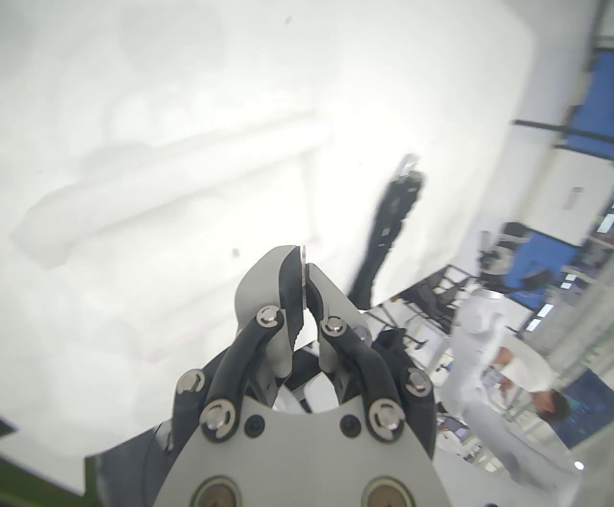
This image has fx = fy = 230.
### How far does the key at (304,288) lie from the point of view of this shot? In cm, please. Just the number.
12.7

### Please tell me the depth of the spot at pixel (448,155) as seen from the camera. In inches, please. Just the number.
16.9

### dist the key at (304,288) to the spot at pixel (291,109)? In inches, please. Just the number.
7.5

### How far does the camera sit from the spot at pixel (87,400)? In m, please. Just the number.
0.248

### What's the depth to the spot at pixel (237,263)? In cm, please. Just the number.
25.9

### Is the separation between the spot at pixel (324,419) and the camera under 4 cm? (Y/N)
N

